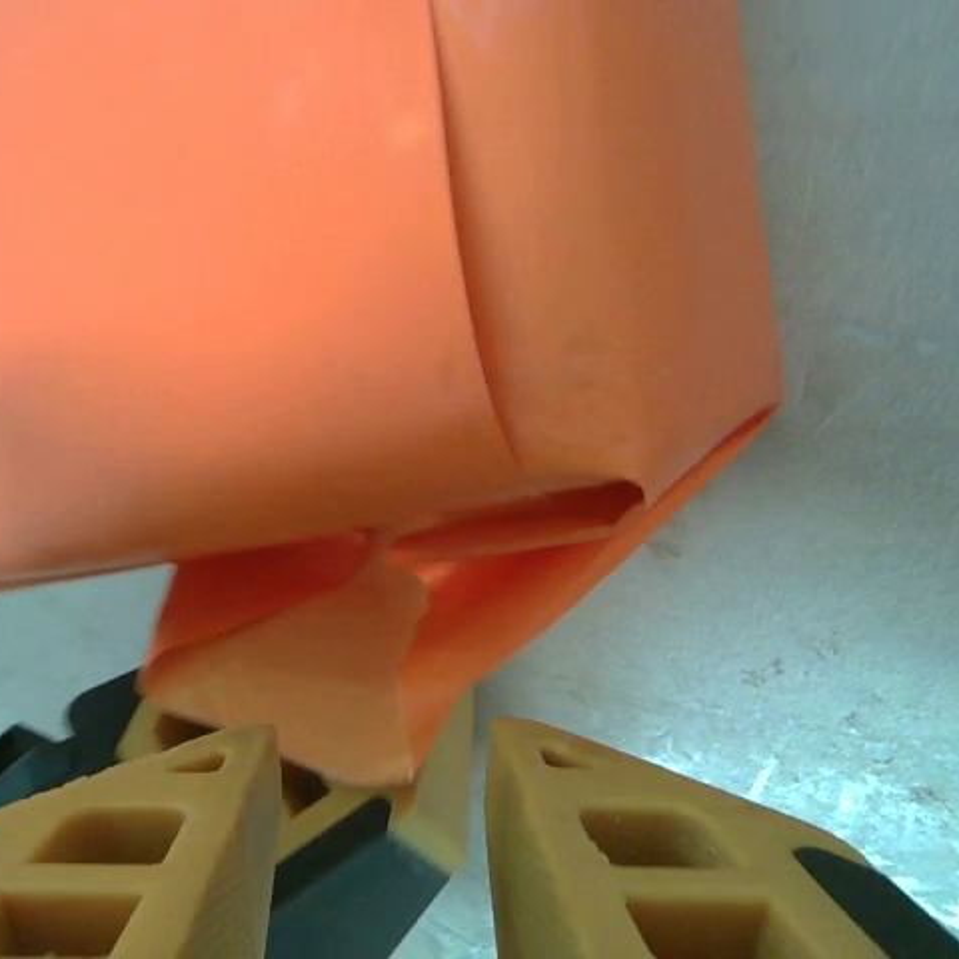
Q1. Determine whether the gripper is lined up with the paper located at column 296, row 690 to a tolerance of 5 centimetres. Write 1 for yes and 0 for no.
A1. 1

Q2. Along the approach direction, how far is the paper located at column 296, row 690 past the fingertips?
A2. 1.3 inches

